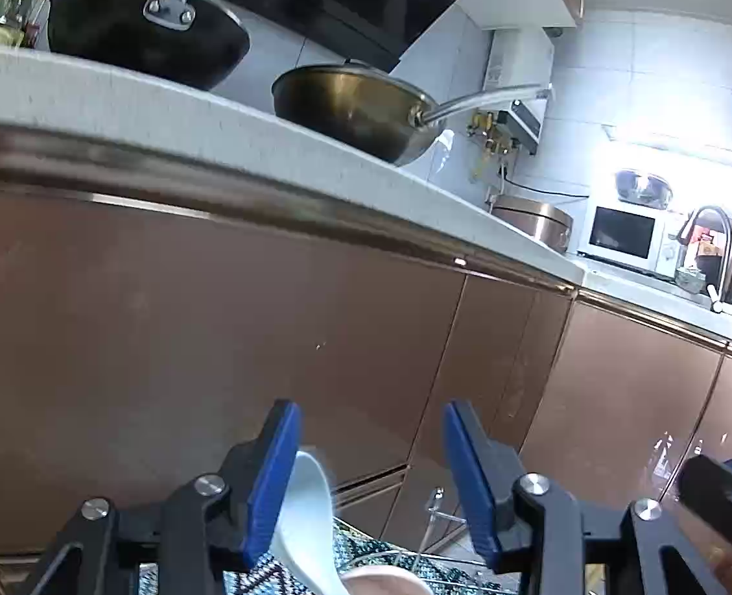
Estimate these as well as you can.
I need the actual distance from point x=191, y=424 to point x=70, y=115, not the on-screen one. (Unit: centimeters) About 24.9 cm
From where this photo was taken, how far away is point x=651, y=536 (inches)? About 2.0 in
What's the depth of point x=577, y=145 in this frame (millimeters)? About 1453 mm
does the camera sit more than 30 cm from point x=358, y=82 Yes
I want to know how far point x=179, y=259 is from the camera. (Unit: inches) About 10.0 in
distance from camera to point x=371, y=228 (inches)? About 14.9 in
